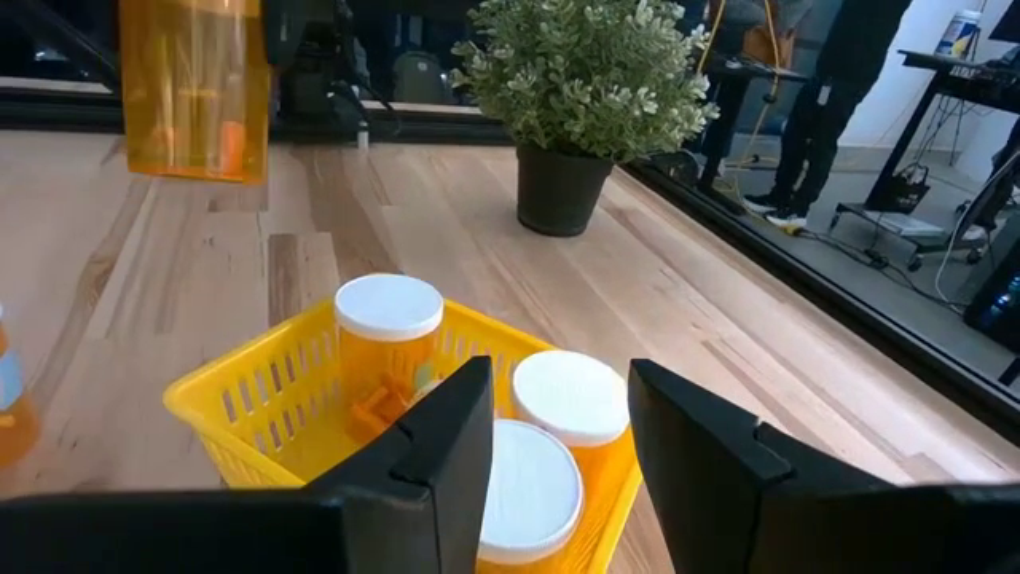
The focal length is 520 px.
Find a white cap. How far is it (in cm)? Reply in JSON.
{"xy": [388, 305], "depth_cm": 21.4}
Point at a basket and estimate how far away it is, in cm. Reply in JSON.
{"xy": [257, 401], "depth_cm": 20.6}
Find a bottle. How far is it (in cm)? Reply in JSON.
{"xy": [19, 423], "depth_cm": 20.5}
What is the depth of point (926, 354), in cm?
35.5
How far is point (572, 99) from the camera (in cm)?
34.7
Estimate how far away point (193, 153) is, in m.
0.16
